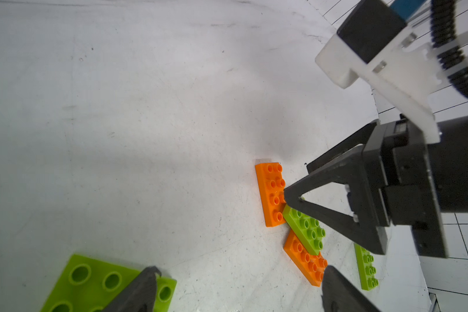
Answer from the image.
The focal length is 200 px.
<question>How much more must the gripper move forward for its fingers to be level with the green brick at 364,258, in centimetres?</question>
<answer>14.5 centimetres from the fingertips.</answer>
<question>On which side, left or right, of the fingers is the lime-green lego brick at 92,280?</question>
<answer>That's left.</answer>
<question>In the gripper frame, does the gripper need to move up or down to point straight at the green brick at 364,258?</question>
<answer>Move the gripper down.</answer>
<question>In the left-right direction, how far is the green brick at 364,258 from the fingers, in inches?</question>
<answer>That's 8.3 inches right.</answer>
